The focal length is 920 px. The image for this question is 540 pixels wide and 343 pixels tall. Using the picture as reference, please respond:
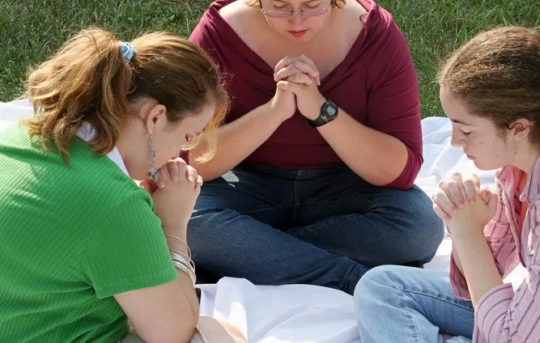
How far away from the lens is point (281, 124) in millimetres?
3262

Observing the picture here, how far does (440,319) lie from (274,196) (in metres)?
0.93

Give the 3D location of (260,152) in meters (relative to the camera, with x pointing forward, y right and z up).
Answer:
(3.34, -0.03, 0.07)

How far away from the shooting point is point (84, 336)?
2143mm

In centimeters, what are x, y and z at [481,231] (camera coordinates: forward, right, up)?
(234, 54, -15)

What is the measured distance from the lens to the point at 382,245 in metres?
3.22

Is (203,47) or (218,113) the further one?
(203,47)

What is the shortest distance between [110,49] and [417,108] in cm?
149

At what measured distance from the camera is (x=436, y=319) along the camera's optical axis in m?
2.61

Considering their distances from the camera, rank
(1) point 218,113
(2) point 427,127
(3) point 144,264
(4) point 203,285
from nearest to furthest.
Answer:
(3) point 144,264
(1) point 218,113
(4) point 203,285
(2) point 427,127

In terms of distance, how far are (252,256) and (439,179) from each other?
45.7 inches

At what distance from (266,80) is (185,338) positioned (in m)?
1.27

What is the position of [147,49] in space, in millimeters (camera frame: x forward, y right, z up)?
(2165, -286, 285)

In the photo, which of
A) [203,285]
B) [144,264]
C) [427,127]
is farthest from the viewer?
[427,127]

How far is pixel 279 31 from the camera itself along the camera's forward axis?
3.03 m

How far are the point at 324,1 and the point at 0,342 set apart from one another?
149 centimetres

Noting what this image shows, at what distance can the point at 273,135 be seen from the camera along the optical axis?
329 centimetres

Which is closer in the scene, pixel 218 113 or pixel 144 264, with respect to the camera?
pixel 144 264

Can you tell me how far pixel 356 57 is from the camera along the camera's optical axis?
3186 mm

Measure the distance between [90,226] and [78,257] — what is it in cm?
7

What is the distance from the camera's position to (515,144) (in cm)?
223

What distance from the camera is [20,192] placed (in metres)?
1.96
